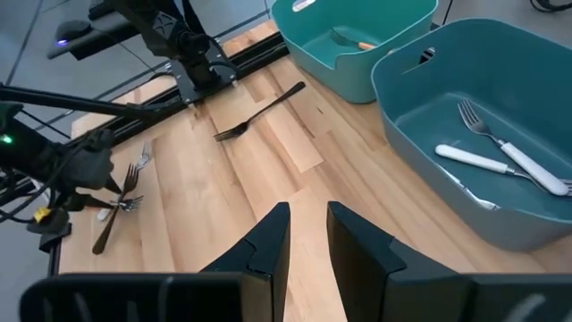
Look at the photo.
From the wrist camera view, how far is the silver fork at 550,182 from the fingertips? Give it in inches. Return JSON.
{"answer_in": 15.2}
